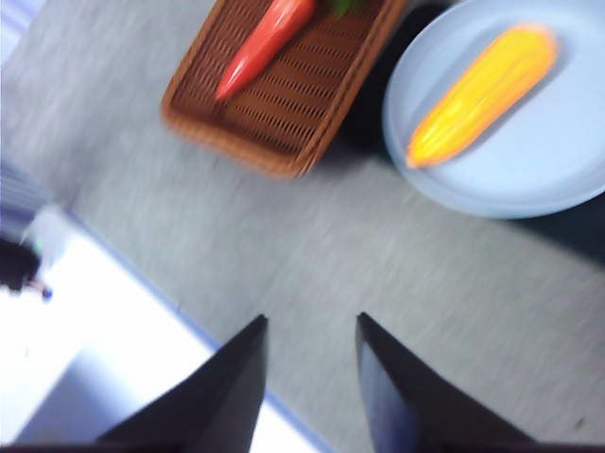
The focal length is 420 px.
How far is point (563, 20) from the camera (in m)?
0.342
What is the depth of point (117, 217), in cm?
49.5
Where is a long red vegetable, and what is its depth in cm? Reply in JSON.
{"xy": [260, 42], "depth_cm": 42.1}
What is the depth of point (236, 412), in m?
0.088
